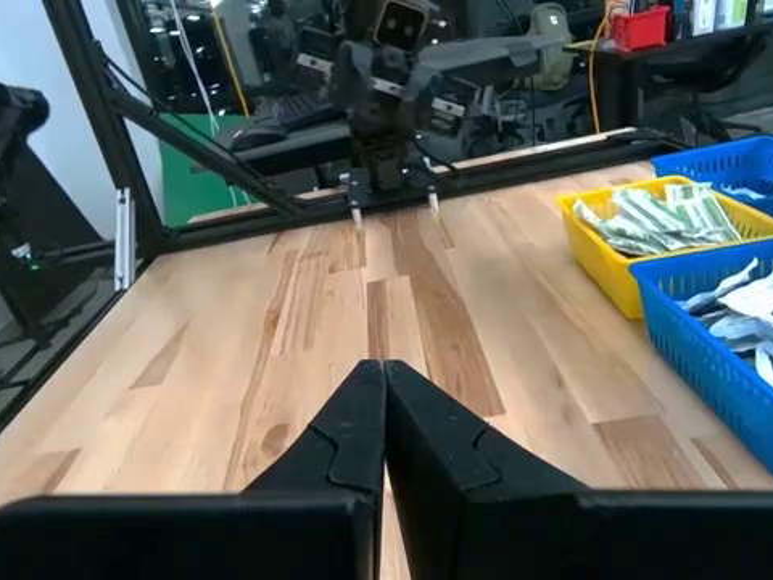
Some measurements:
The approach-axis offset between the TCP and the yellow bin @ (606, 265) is 27.8 centimeters.
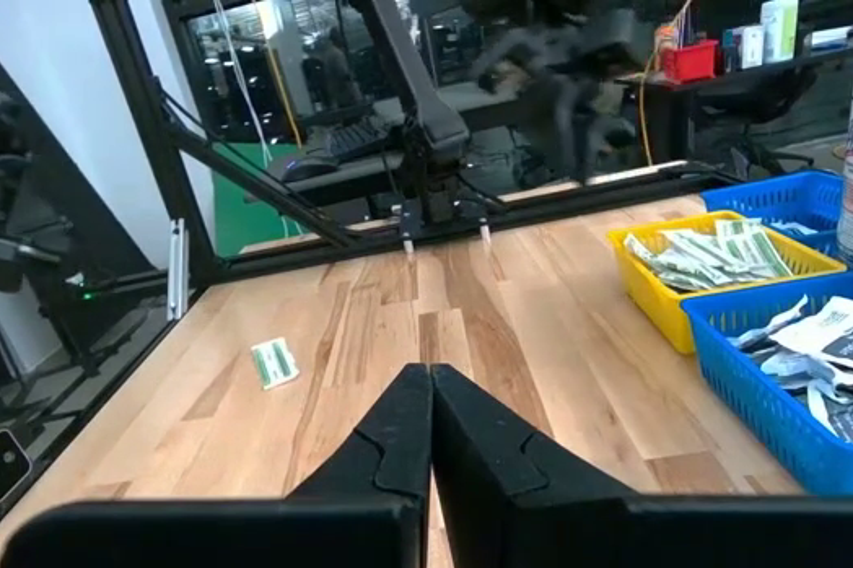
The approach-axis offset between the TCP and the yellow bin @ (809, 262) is 25.9 centimeters.
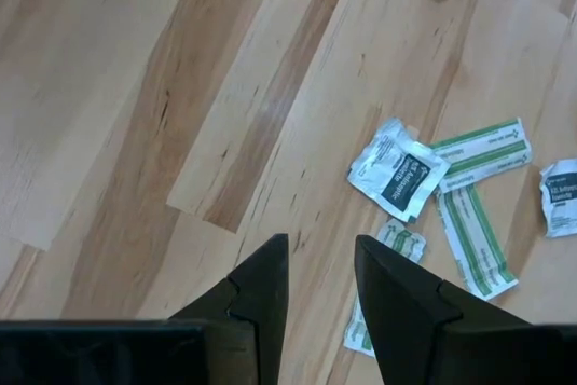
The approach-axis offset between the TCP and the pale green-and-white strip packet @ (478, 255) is 11.9 centimeters.
